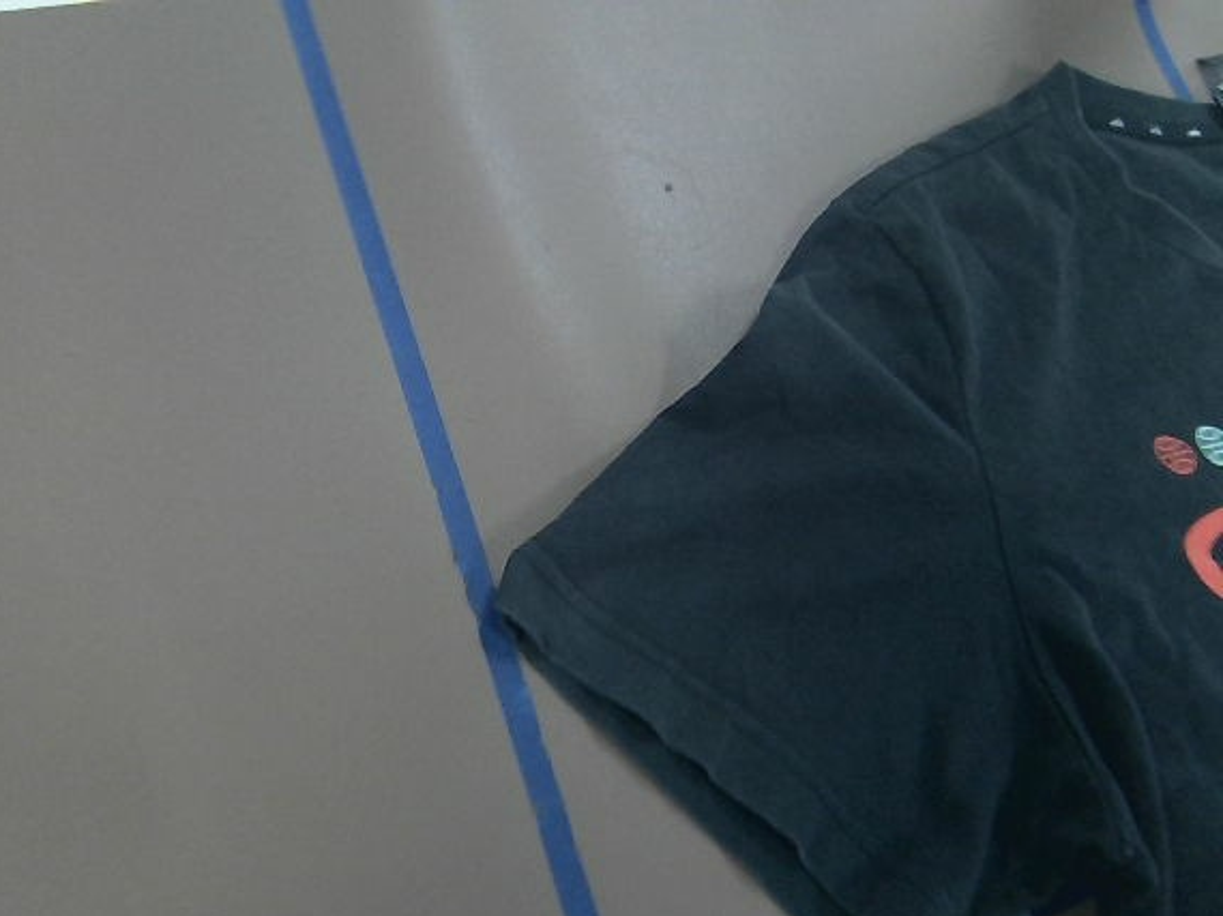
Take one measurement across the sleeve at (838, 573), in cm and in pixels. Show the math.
True size ≈ 19.4 cm
Edges: (668, 407), (1082, 812)
Apparent size = sqrt((1082 - 668)^2 + (812 - 407)^2) = 579 px
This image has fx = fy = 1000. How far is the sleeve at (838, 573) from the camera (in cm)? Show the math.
Depth = focal length * true size / apparent size = 1000 * 19.4 / 579 = 33.5 cm
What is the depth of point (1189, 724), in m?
0.365
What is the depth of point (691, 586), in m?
0.339
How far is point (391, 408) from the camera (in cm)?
34.0
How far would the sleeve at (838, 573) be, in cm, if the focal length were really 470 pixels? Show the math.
Depth = focal length * true size / apparent size = 470 * 19.4 / 579 = 15.7 cm
